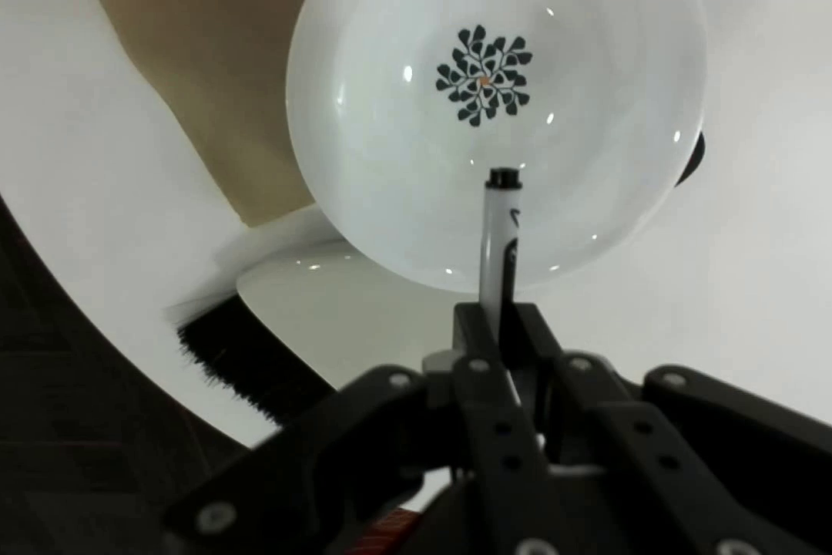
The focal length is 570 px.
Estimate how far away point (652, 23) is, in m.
0.196
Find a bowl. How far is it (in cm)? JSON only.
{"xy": [447, 89], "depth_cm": 24.8}
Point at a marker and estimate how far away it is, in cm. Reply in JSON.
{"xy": [501, 190], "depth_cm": 16.6}
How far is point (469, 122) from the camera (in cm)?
25.6
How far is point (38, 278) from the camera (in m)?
1.200
